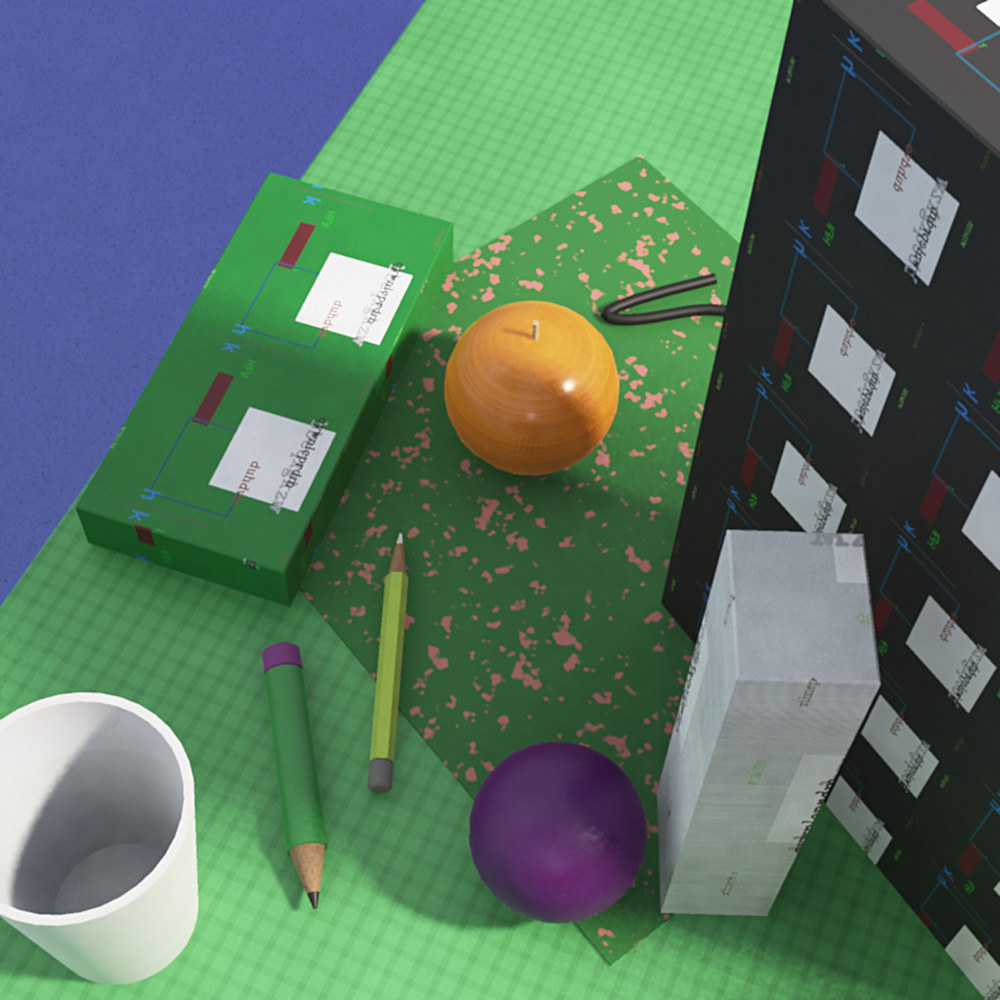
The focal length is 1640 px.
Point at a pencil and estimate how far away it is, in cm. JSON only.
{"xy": [388, 675], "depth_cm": 64.6}
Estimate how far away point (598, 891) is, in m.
0.564
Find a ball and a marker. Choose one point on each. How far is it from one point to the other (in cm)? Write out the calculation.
Ball: pixel (557, 832), depth ≈ 55.7 cm
Marker: pixel (295, 764), depth ≈ 61.9 cm
Difference in the image plane ≈ 9.7 cm
Depth difference = 61.9 - 55.7 = 6.2 cm
Total distance = √(difference in the image plane² + depth difference²) = √(9.7² + 6.2²) = 11.5 cm
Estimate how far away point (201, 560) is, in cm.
66.2
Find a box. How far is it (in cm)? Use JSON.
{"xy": [764, 716], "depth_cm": 46.3}
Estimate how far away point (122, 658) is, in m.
0.658
